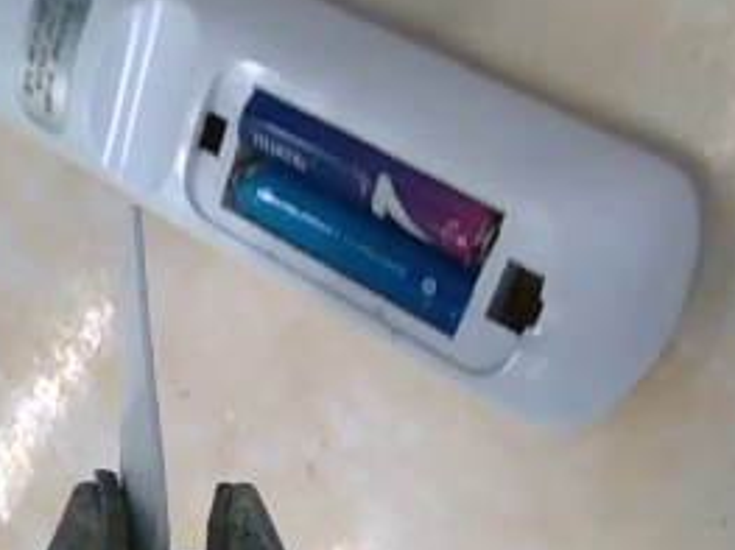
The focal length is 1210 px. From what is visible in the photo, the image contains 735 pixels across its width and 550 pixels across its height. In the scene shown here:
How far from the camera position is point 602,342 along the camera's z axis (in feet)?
0.584

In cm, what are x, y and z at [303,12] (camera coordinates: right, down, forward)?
(-1.1, -4.1, 19.4)

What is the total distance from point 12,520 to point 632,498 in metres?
0.149

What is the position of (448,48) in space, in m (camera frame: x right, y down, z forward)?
(0.012, -0.035, 0.195)

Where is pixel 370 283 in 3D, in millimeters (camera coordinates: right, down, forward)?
(0, 2, 188)

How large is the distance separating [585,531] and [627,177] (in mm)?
61

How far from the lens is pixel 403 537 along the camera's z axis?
0.724 feet

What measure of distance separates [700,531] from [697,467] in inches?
0.42

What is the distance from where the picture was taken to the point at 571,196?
0.578 feet

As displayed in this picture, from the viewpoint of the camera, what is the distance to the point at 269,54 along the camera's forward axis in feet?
0.623

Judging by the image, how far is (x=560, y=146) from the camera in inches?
7.08

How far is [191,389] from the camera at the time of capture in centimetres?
23.8

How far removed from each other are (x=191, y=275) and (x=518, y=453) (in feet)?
0.233

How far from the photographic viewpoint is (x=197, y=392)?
237 mm

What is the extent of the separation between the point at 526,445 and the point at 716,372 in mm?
34

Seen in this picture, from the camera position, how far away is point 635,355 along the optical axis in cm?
18.1

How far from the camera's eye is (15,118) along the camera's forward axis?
21.8cm
